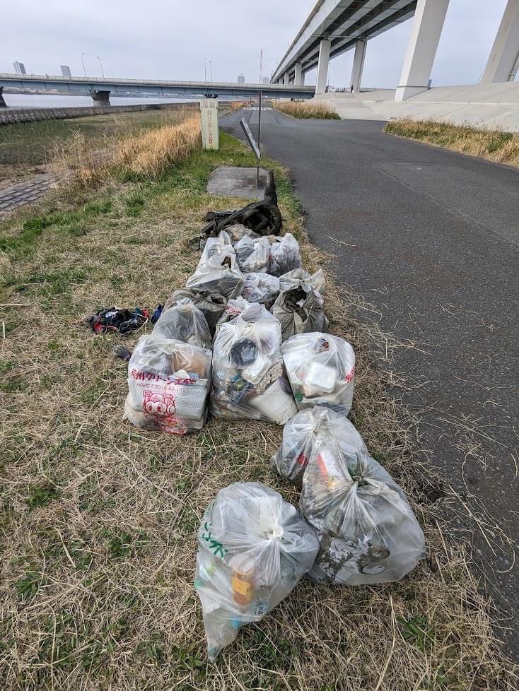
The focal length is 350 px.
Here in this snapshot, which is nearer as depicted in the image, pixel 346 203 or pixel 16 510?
pixel 16 510

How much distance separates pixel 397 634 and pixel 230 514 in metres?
0.70

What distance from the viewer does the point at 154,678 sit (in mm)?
1100

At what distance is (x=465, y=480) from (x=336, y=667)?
0.99 m

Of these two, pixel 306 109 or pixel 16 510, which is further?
pixel 306 109

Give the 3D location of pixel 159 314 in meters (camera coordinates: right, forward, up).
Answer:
(-0.74, 2.62, 0.23)

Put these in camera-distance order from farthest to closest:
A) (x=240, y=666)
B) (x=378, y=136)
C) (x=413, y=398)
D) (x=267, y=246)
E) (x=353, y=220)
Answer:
(x=378, y=136)
(x=353, y=220)
(x=267, y=246)
(x=413, y=398)
(x=240, y=666)

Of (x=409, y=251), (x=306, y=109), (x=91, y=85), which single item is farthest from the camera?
(x=91, y=85)

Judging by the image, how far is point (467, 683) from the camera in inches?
43.1

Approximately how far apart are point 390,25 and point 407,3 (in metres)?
9.68

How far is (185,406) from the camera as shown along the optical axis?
1.76 meters

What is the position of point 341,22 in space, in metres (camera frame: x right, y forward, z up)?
(7.93, 34.19, 31.33)

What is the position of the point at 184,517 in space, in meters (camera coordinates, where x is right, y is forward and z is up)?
(-0.32, 1.52, -0.74)

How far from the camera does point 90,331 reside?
8.65 feet

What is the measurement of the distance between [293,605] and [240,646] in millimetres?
216

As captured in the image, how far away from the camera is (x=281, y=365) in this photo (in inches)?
73.2

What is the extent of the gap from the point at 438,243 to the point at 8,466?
449 cm

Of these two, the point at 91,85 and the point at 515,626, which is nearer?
the point at 515,626

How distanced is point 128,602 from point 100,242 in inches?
146

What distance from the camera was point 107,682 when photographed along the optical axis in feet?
3.58

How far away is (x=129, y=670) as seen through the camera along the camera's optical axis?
43.7 inches

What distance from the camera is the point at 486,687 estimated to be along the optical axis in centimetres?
109

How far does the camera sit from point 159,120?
53.0 feet
